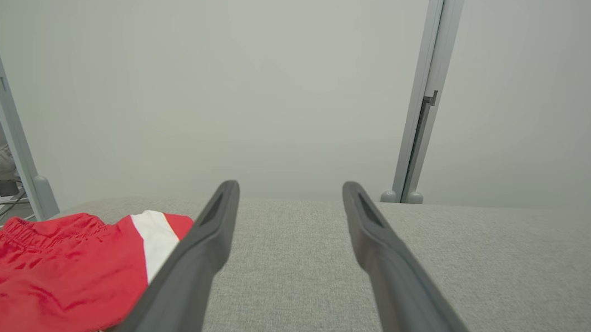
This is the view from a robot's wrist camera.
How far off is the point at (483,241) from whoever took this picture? 13.1 inches
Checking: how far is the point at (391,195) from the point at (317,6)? 19.3 inches
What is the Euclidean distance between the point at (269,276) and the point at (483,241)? 10.6 inches
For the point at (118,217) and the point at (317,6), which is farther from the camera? the point at (317,6)
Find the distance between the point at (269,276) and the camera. 10.8 inches
